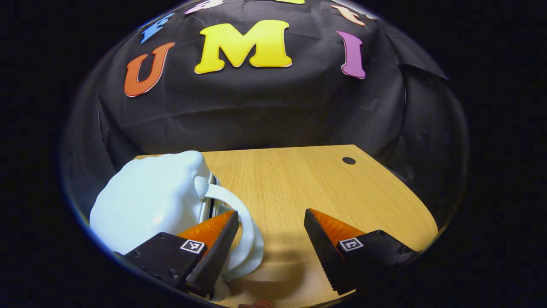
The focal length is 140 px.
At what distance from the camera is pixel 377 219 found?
0.202 metres

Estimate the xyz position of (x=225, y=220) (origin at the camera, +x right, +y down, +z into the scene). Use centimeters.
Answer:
(-4.9, 7.6, 11.9)

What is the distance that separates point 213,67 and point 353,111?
1.866 feet

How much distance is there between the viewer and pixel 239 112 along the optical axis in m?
0.433

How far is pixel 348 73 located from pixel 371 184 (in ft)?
1.528

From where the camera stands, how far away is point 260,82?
38.5 centimetres

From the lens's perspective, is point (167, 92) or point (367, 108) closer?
point (167, 92)

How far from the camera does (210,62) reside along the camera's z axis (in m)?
0.320

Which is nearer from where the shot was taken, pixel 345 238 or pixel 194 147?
pixel 345 238

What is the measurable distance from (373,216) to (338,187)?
0.426ft

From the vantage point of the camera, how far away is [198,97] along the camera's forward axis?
1.249 feet

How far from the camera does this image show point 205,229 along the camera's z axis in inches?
3.75

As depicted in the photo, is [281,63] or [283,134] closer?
[281,63]

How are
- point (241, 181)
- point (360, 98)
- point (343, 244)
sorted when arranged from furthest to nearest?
point (360, 98) → point (241, 181) → point (343, 244)

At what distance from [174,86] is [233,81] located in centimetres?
23.3

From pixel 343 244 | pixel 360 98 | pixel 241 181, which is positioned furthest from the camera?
pixel 360 98

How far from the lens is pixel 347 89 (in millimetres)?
416

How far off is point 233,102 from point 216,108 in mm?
61

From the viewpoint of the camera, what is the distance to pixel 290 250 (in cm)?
17.1

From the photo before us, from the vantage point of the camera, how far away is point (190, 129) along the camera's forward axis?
1.430ft

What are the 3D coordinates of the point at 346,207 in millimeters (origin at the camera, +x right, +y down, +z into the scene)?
(165, 132, 250)

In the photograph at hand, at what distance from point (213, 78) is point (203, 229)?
474 mm

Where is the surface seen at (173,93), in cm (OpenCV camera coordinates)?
(-37.1, -26.3, 35.1)
